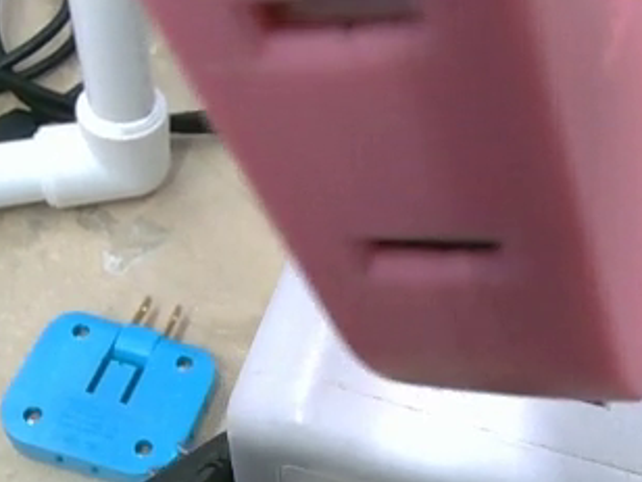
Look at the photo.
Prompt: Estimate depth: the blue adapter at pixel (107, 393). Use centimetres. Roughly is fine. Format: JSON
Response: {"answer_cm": 35}

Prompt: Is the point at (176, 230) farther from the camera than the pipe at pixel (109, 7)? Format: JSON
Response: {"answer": true}

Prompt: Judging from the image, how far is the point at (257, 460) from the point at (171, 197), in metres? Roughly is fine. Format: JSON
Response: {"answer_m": 0.33}

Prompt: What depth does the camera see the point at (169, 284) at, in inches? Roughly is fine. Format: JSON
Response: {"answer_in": 15}

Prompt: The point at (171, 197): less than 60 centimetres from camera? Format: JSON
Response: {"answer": true}

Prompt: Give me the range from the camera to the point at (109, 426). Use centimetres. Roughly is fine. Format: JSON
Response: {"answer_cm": 34}

